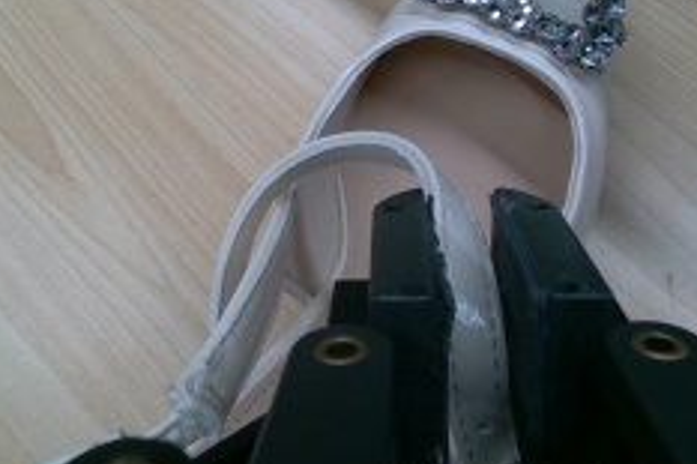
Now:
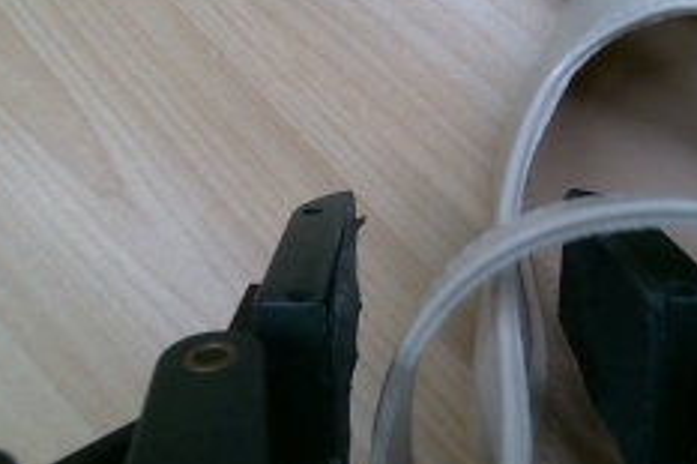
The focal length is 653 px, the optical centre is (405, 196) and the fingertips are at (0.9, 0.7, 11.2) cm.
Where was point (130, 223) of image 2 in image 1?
[68, 192]
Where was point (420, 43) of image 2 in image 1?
[287, 67]
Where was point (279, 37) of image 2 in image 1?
[187, 62]
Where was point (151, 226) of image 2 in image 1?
[84, 195]
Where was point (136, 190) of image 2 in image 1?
[74, 168]
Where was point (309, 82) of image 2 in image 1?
[207, 93]
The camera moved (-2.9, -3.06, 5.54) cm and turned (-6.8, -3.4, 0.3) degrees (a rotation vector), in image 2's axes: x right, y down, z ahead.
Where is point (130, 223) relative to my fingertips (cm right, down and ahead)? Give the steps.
Match in image 1: (68, 192)
Lens distortion: small
Without the rotation = (68, 192) rotated by (6.8, 3.4, -0.3) degrees = (113, 117)
Disparity in y = 117 - 223 = -106 px
Pixels from centre = 117 - 196 = -79 px
Depth = (focal length * move down - pixels from centre * move ahead) / disparity = (653 * (-3.06) - (-79) * 5.54) / (-106) = (-1998.18 - (-437.66)) / (-106) = -1560.52 / (-106) = 14.7 cm
Right of the camera = (x - centre x) * depth / focal length = (130 - 405) * 14.7 / 653 = -6.2 cm
Down from the camera = (y - centre y) * depth / focal length = (223 - 196) * 14.7 / 653 = 0.6 cm
From the fingertips = (right, down, depth) - fingertips = (-6.2, 0.6, 14.7) - (0.9, 0.7, 11.2) = (-7.1, -0.1, 3.5) cm
Between the fingers? no
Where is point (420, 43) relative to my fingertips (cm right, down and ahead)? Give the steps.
Match in image 1: (287, 67)
Lens distortion: small
Without the rotation = (287, 67) rotated by (6.8, 3.4, -0.3) degrees = (323, -14)
Disparity in x = 323 - 420 = -97 px
Pixels from centre = 323 - 405 = -82 px
Depth = (focal length * move right - pixels from centre * move ahead) / disparity = (653 * (-2.9) - (-82) * 5.54) / (-97) = (-1893.7 - (-454.28)) / (-97) = -1439.42 / (-97) = 14.8 cm
Right of the camera = (x - centre x) * depth / focal length = (420 - 405) * 14.8 / 653 = 0.3 cm
Down from the camera = (y - centre y) * depth / focal length = (43 - 196) * 14.8 / 653 = -3.5 cm
From the fingertips = (right, down, depth) - fingertips = (0.3, -3.5, 14.8) - (0.9, 0.7, 11.2) = (-0.6, -4.2, 3.6) cm
Between the fingers? no
